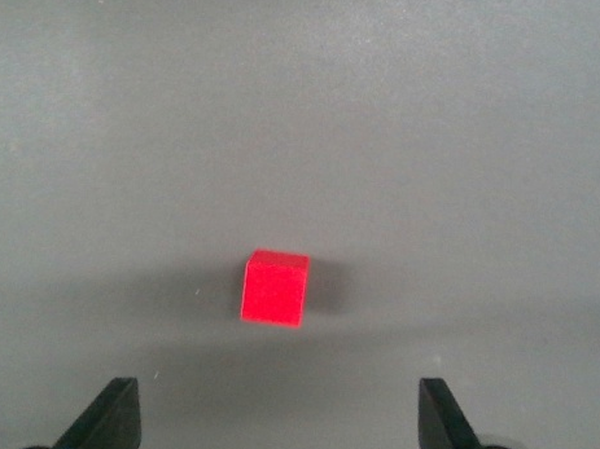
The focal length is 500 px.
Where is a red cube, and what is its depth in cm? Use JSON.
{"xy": [276, 274], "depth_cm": 28.1}
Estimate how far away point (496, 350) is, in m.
0.32
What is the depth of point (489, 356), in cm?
32.1
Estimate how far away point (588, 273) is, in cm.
31.1
